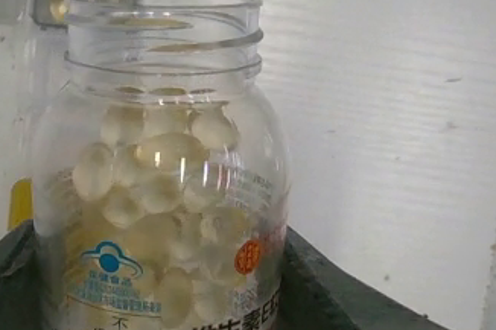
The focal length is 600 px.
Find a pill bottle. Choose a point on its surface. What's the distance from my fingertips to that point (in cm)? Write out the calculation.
Where the fingertips would meet: pixel (162, 236), depth ~ 14.9 cm
Pill bottle: pixel (163, 174), depth ~ 9.6 cm
Forward = object depth - fingertip depth = 9.6 - 14.9 = -5.3 cm
Right of the fingertips ~ 0.0 cm
Down from the fingertips ~ -1.6 cm
Distance = sqrt(forward**2 + right**2 + down**2) = sqrt((-5.3)**2 + 0.0**2 + (-1.6)**2) = 5.5 cm
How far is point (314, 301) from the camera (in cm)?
9.7
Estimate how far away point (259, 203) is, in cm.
10.3
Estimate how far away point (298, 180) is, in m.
0.244
